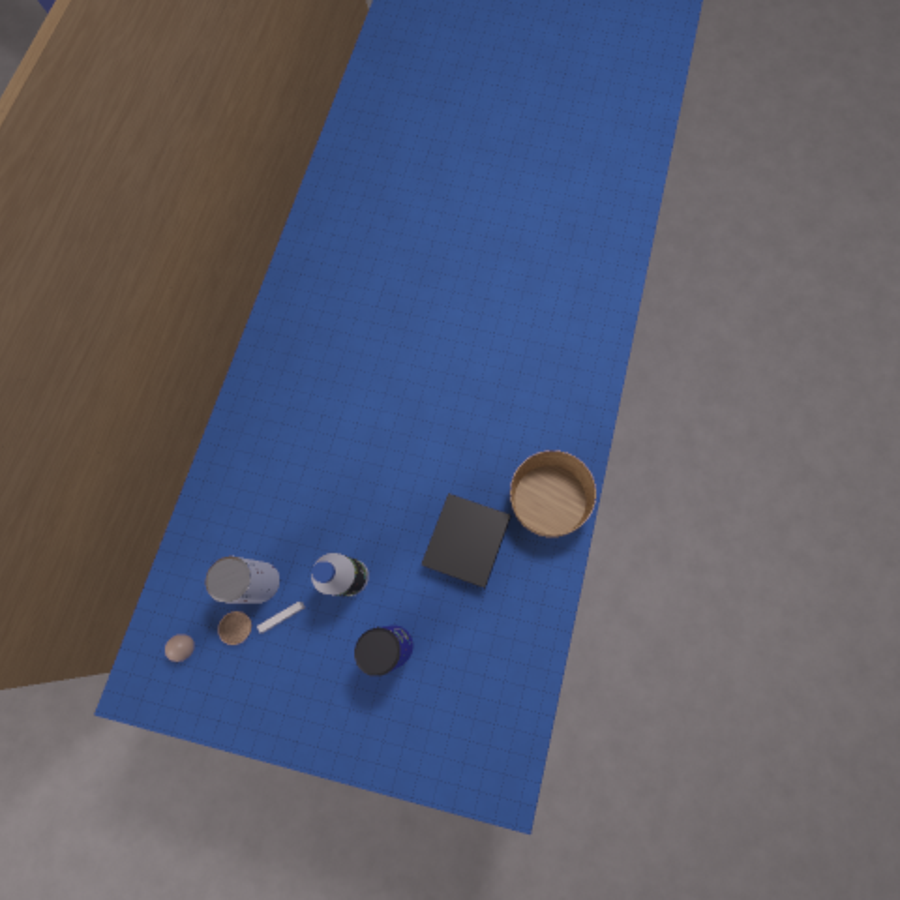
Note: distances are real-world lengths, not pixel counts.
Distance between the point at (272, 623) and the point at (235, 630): 66 mm
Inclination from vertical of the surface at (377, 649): 90°
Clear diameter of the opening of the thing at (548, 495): 134 mm
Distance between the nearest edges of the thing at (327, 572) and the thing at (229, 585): 85 mm
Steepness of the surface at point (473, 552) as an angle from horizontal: 0°
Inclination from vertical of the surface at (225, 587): 89°
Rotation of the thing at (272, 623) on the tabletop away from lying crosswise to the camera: 30°
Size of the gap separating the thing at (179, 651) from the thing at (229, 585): 95 mm
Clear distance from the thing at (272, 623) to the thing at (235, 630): 11 mm
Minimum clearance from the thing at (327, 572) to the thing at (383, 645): 70 mm
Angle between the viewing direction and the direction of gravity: 16°
